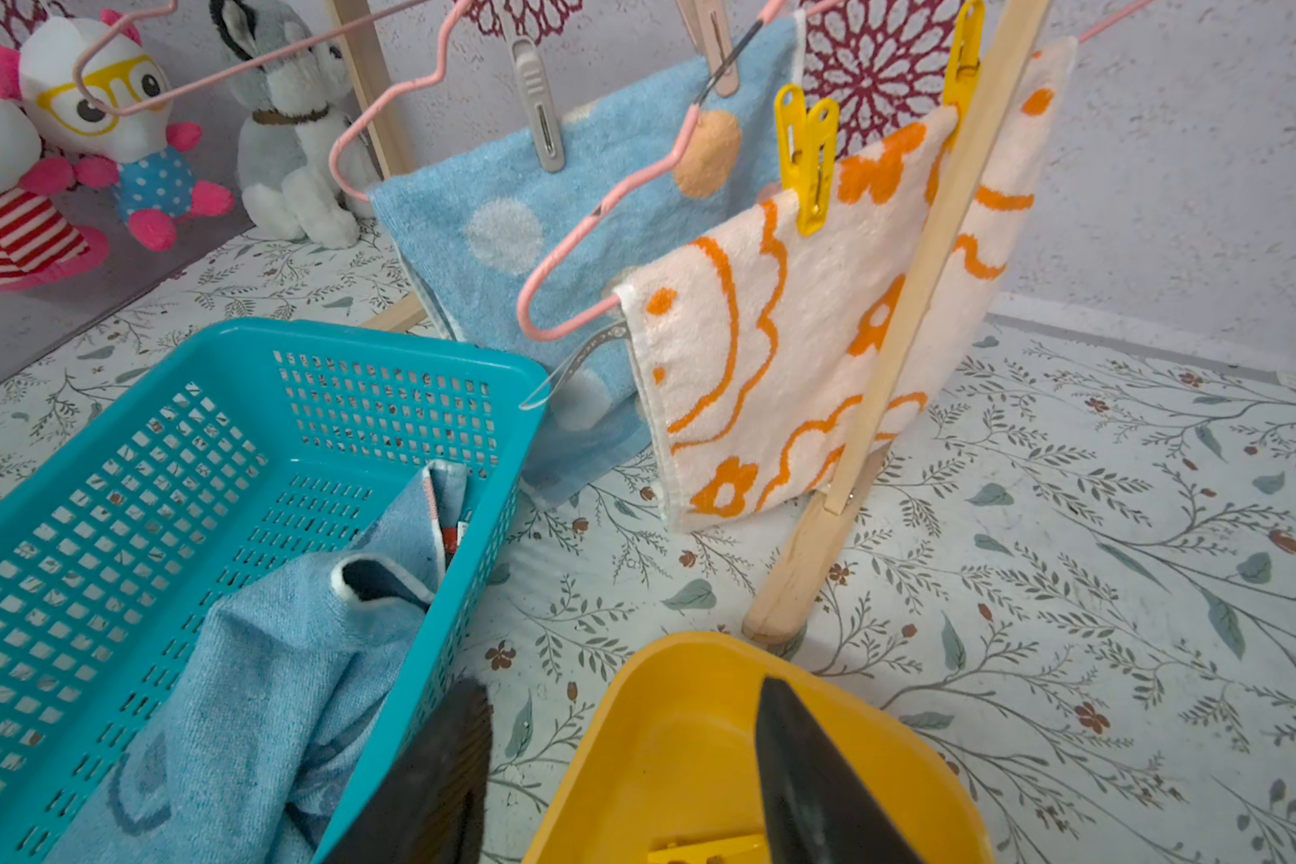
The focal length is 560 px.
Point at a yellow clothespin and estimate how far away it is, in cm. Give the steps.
Pixel: (806, 128)
Edges: (807, 109), (807, 235)
Span in the image = 235 − 109 = 126 px
Real span ≈ 5.1 cm
Depth = focal length × real span ÷ span in the image = 560 × 5.1 ÷ 126 = 22.7 cm
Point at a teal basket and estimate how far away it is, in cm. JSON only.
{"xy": [5, 677], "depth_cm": 28.6}
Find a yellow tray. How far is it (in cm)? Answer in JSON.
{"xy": [662, 777], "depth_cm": 28.4}
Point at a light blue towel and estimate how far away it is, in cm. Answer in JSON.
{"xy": [474, 214], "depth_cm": 30.4}
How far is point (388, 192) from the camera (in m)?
0.287
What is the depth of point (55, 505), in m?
0.306
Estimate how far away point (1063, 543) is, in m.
0.367
